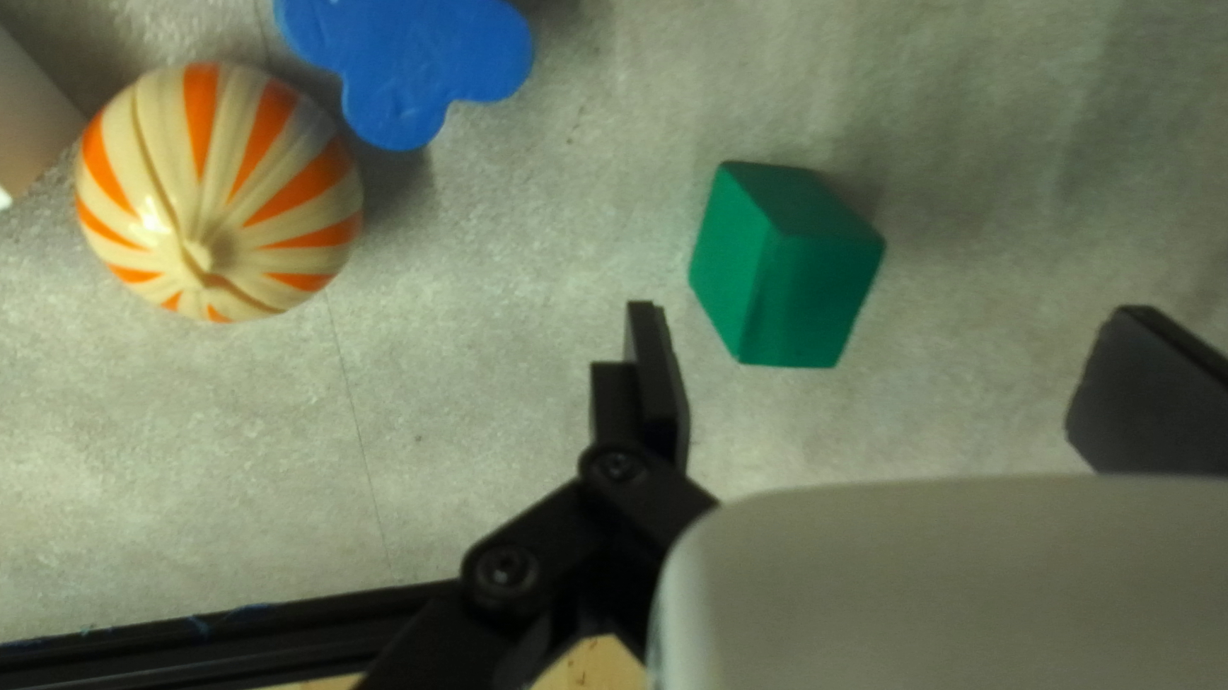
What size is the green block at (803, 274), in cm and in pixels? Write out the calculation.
Physical size ≈ 4.6 cm
Endpoints: (696, 244), (867, 292)
Size in pixels = √((867 − 696)² + (292 − 244)²) = 178 px
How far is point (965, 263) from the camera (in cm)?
22.8
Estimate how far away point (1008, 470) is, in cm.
28.7
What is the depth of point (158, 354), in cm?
20.3
